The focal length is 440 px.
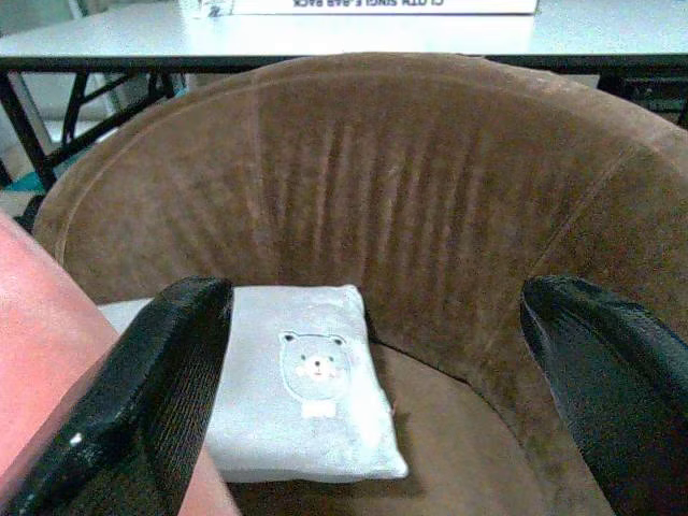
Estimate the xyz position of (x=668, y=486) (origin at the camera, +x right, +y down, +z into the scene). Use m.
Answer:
(0.047, 0.033, 0.064)

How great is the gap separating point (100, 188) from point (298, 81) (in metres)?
0.29

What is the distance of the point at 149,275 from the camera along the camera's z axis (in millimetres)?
593

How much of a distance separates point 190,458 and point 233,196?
0.56 metres

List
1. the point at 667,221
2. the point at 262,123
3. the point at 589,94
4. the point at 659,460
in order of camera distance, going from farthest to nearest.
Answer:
the point at 262,123, the point at 589,94, the point at 667,221, the point at 659,460

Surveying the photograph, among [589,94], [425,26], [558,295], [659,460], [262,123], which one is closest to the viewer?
[659,460]

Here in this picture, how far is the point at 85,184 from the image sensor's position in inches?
22.38

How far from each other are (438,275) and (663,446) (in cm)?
48.9

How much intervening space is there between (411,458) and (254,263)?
331mm

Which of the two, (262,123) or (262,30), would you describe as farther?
(262,30)

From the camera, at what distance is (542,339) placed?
95mm

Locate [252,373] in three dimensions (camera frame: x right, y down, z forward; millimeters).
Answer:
(-88, 115, 425)

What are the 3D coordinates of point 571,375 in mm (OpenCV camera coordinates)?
(44, 23, 85)

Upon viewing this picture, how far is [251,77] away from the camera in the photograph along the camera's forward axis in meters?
0.62

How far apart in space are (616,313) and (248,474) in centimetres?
39.2

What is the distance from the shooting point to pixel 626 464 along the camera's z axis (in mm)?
71

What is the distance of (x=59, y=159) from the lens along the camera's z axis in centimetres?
97.3

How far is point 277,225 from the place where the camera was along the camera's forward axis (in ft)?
2.04

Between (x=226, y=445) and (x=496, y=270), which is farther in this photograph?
(x=496, y=270)

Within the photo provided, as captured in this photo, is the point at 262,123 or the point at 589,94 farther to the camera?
the point at 262,123

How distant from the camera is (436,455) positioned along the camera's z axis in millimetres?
499

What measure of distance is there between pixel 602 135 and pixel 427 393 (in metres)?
0.36

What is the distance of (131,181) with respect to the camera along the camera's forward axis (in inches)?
22.60
